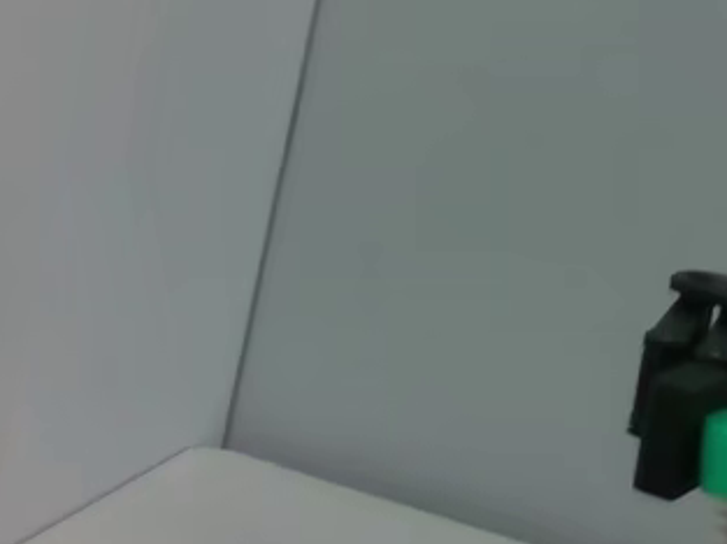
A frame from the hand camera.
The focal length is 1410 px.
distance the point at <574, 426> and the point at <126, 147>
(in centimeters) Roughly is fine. 33 cm
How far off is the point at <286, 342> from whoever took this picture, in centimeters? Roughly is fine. 91 cm
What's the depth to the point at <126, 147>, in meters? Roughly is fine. 0.69 m
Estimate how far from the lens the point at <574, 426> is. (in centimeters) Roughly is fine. 86 cm
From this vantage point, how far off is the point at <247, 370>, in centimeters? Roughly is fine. 92 cm
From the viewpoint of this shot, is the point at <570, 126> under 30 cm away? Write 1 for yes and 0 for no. 0
